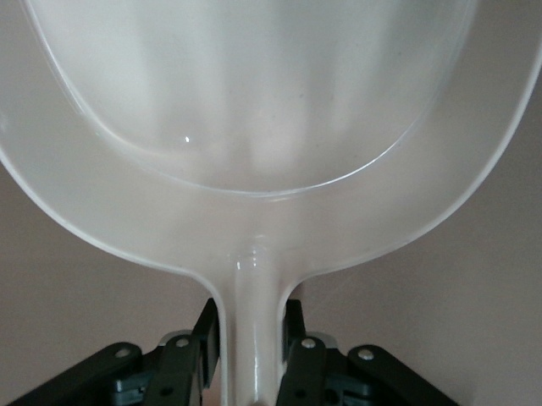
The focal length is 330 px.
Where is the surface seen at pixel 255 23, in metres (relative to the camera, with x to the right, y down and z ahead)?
(-0.009, -0.086, 0.153)

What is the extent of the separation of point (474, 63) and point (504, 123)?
36 mm

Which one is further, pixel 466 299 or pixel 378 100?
pixel 466 299

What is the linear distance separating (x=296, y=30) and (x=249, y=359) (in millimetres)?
151

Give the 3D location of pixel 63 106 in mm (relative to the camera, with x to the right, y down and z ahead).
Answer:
(-100, -48, 155)

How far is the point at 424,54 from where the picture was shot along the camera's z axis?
15.5 centimetres

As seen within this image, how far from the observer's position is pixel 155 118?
170 millimetres

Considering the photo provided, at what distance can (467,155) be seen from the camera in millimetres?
134

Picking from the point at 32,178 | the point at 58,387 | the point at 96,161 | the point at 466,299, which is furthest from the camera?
the point at 466,299

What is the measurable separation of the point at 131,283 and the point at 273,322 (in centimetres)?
11.6

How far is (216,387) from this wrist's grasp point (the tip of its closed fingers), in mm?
114

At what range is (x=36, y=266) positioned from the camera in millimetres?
208

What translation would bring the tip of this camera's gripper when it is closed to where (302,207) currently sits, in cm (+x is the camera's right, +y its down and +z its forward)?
(2.6, -6.2, 1.1)

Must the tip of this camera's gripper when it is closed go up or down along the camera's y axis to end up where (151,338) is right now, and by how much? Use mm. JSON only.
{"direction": "down", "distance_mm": 32}

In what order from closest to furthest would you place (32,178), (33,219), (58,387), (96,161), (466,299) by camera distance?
(58,387) → (32,178) → (96,161) → (33,219) → (466,299)

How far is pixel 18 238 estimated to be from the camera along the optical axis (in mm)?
200

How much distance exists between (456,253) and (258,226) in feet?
0.418

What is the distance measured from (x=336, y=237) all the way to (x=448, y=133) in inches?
2.73

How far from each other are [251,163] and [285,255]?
5.6cm

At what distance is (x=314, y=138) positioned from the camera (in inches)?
6.87

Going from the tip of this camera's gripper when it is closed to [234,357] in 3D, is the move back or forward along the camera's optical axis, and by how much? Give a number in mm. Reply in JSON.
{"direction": "back", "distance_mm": 22}

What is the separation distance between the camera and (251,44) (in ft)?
0.513

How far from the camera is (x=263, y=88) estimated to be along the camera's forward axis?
6.48 inches

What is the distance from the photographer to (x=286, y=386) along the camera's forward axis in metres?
0.088

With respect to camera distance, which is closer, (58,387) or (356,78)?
(58,387)

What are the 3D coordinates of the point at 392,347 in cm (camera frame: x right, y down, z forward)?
(8.5, 10.1, 23.4)

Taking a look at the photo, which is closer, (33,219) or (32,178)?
(32,178)
